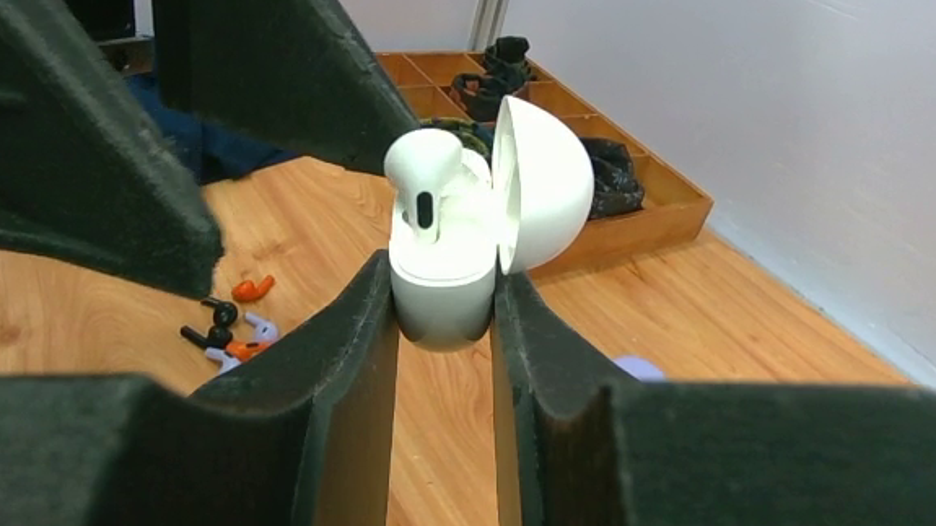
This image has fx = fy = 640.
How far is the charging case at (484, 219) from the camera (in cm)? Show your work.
Physical size ≈ 4.9 cm
Edge pixels: (397, 310), (570, 131)
Apparent size = sqrt((570 - 397)^2 + (310 - 131)^2) = 249 px
Depth = focal length * physical size / apparent size = 640 * 4.9 / 249 = 12.6 cm
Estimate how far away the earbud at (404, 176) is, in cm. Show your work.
Physical size ≈ 1.2 cm
Edge pixels: (384, 170), (441, 189)
Apparent size = sqrt((441 - 384)^2 + (189 - 170)^2) = 60 px
Depth = focal length * physical size / apparent size = 640 * 1.2 / 60 = 12.8 cm
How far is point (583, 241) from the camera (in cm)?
52.9
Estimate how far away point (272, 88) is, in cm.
14.5
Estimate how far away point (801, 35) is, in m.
0.58
